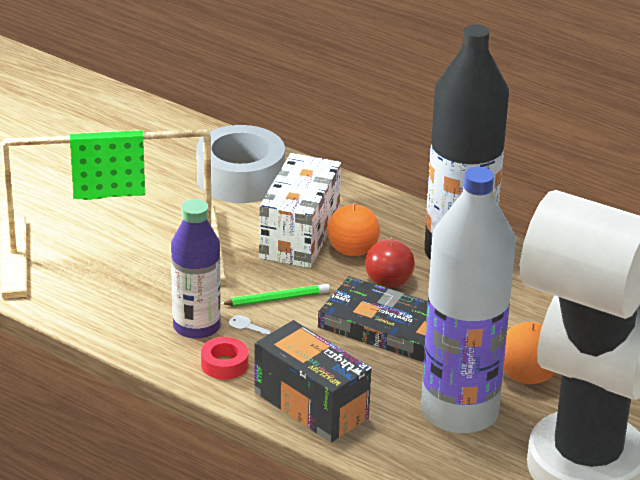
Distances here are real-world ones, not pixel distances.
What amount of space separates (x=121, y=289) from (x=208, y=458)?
0.906 meters

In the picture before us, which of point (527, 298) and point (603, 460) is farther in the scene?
point (527, 298)

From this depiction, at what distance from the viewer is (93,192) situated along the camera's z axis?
2326mm

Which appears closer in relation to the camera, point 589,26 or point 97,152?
point 97,152

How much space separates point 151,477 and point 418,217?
88.3 centimetres

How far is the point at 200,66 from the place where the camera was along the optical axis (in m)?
4.253

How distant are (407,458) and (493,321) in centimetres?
18.0

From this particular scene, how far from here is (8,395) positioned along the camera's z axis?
3.311 metres

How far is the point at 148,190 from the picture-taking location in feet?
8.257

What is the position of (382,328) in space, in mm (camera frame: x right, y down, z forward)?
(72, 103, 2244)

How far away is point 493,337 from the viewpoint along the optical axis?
2.067m

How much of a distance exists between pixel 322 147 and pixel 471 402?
6.309 feet

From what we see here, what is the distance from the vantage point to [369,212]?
238.7 cm

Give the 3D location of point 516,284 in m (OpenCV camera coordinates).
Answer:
(0.240, 0.054, 2.365)

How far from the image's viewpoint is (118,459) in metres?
3.183

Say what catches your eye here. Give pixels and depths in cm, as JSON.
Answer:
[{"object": "box", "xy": [377, 317], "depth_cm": 226.1}]

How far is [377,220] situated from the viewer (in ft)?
7.851
